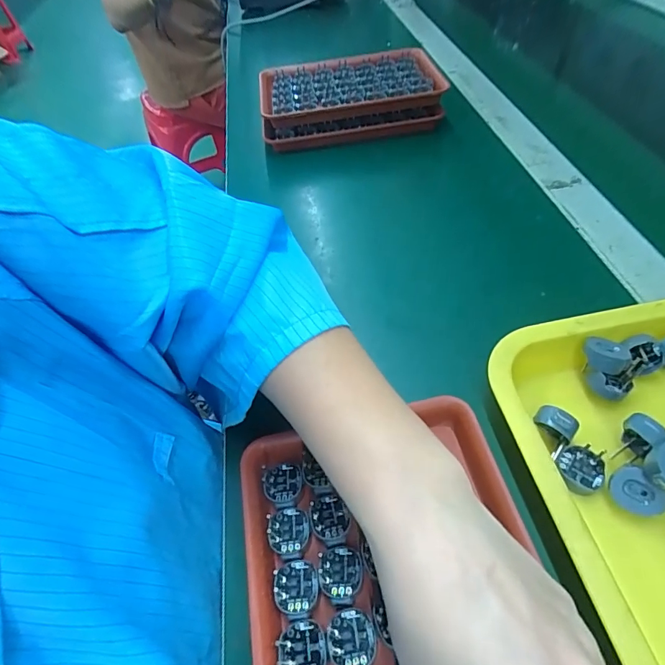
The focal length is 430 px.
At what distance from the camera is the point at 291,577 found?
9.75 inches

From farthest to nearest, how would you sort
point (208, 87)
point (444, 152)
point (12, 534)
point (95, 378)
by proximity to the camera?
point (208, 87), point (444, 152), point (95, 378), point (12, 534)

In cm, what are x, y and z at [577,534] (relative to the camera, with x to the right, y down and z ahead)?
(12.7, 10.5, 22.5)

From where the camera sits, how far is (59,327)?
188 mm

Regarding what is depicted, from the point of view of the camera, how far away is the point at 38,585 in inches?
5.91

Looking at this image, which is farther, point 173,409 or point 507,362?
point 507,362

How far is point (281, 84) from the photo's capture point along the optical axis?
61.8cm

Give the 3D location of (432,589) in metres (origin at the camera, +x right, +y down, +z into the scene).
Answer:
(0.036, 0.093, 0.156)

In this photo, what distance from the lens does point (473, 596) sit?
0.155m

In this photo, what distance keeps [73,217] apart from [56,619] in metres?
0.157

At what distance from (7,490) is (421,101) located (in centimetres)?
57.7

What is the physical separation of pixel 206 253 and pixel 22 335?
0.083m

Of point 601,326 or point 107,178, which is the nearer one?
point 107,178

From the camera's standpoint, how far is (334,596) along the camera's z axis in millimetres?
236

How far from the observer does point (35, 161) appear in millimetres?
196

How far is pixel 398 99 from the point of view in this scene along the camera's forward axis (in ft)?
1.790

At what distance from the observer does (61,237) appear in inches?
6.99

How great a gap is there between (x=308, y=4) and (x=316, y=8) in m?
0.034

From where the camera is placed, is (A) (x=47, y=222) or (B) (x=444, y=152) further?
(B) (x=444, y=152)

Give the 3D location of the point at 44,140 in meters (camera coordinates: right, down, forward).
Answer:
(-0.138, -0.092, 0.207)

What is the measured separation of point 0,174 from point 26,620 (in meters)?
0.167

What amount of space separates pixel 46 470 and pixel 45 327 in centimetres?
5.9

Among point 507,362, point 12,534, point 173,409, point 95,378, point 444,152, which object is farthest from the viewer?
point 444,152
